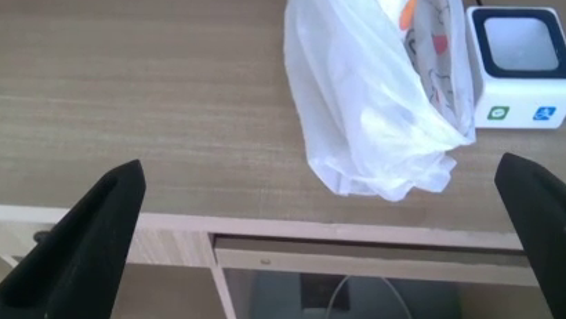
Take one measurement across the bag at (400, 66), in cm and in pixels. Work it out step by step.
Actual size: about 16.1 cm
Edge pixels: (288, 70), (468, 64)
Apparent size = sqrt((468 - 288)^2 + (70 - 64)^2) = 180 px
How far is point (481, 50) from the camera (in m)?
0.416
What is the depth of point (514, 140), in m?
0.434
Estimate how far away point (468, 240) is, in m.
0.389
